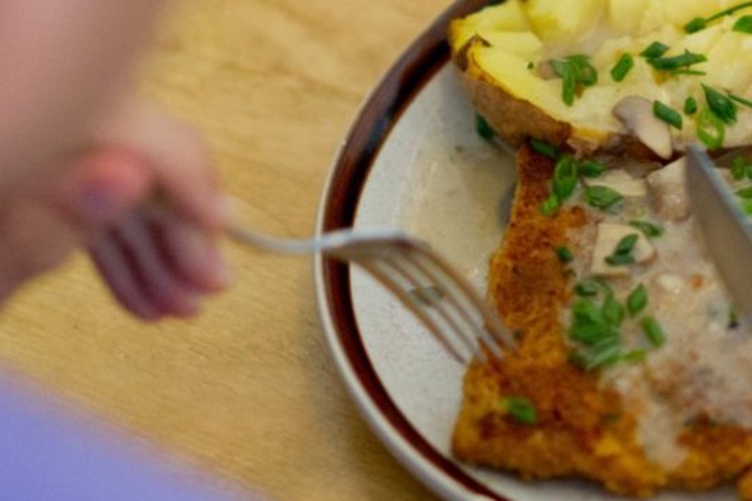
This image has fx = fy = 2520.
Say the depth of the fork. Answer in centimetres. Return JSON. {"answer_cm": 69.1}
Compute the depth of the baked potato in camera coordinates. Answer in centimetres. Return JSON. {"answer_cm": 72.7}
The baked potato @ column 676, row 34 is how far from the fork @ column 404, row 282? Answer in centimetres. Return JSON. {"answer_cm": 11.1}
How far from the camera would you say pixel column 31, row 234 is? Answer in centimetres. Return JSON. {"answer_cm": 60.7}
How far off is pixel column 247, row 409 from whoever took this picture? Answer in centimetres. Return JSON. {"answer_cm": 68.4}
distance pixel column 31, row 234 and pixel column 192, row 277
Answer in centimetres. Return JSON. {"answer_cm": 4.0}
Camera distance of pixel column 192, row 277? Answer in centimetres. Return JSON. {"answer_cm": 61.0}
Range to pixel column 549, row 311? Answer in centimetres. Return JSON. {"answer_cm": 66.7}
